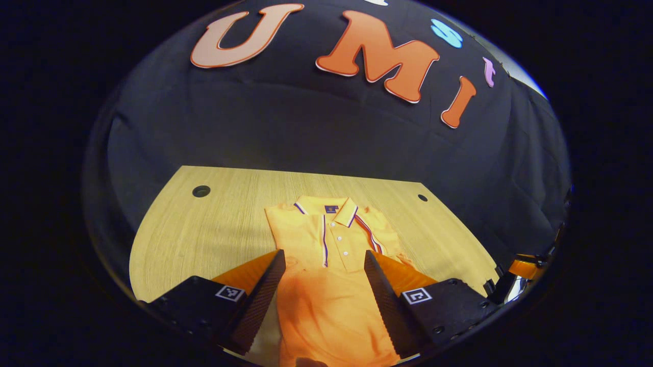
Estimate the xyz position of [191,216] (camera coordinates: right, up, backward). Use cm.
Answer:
(-31.9, -8.3, -28.3)

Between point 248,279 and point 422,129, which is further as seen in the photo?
point 422,129

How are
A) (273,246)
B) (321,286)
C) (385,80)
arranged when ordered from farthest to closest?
(385,80)
(273,246)
(321,286)

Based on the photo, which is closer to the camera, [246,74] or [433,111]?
[246,74]

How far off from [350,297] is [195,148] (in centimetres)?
63.6

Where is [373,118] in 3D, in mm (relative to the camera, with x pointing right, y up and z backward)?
(154, 252, -476)

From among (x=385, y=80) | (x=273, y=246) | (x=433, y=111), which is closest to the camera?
(x=273, y=246)

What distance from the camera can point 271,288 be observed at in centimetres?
9.6

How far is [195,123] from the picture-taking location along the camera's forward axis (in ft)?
1.15

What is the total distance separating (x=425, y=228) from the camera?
45.9cm

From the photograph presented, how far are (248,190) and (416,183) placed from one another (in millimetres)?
759

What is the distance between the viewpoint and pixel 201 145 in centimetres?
40.5

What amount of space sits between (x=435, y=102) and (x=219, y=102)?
733 millimetres

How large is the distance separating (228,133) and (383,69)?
1.704 feet

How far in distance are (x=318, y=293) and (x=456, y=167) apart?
99.8 cm

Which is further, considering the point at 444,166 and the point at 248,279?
the point at 444,166

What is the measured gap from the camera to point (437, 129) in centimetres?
52.9

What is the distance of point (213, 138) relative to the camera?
0.41 m

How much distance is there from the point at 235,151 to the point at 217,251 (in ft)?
1.17

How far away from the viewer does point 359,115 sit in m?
0.46

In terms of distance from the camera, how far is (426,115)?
477 mm

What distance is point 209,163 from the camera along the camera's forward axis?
457mm

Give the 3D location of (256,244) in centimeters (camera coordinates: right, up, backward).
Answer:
(-14.1, -13.5, -29.0)
